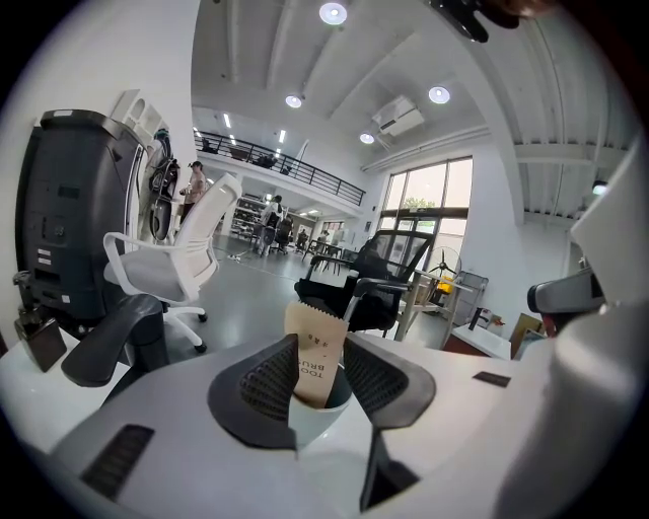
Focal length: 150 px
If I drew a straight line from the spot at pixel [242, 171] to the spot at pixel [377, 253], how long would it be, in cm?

roughly 539.6 cm

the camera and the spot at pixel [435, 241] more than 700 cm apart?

No

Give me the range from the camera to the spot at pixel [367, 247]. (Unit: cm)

About 114.0 cm.

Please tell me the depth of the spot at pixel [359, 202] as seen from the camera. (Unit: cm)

It's about 635.6 cm away.

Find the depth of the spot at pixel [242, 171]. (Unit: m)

Close to 4.386 m.

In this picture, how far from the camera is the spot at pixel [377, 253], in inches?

It's about 40.0 in away.

